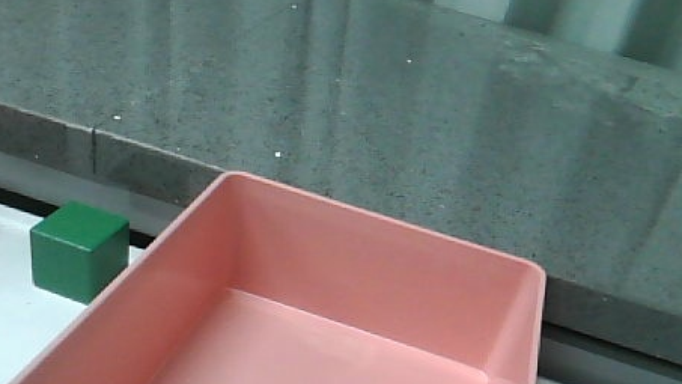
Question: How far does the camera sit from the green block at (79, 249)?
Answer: 50.7cm

